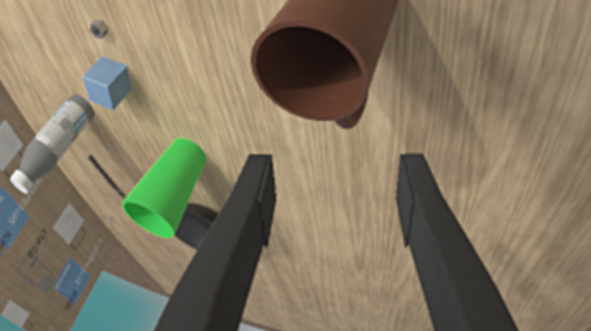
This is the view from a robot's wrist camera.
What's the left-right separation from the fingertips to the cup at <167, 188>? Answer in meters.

0.192 m to the left

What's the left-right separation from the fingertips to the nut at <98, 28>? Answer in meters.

0.255 m to the left

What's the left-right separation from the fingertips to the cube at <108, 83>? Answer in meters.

0.251 m to the left

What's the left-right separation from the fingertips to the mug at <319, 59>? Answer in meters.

0.011 m to the left

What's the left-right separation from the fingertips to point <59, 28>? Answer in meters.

0.336 m to the left

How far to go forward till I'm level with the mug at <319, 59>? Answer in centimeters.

about 12.7 cm

